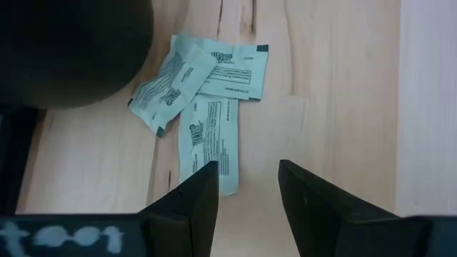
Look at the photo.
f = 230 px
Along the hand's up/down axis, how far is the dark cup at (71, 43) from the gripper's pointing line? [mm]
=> up 57 mm
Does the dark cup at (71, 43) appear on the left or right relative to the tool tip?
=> left
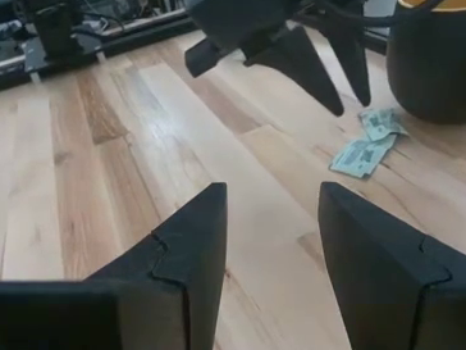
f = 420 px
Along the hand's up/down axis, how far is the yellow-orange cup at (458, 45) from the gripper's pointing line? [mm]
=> up 4 mm
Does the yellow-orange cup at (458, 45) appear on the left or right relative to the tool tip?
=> right
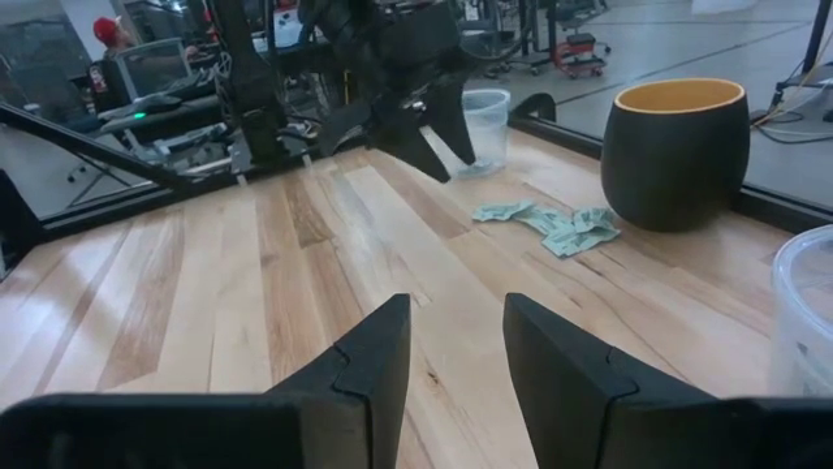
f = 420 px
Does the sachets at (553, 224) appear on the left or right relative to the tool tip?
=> right
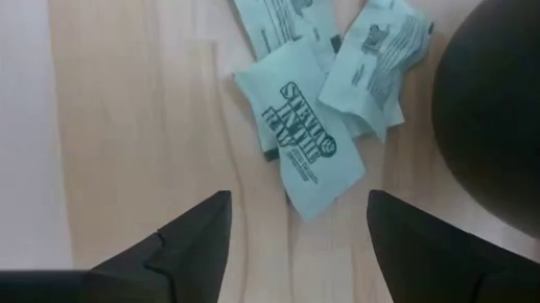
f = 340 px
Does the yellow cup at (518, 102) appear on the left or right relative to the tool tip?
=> right
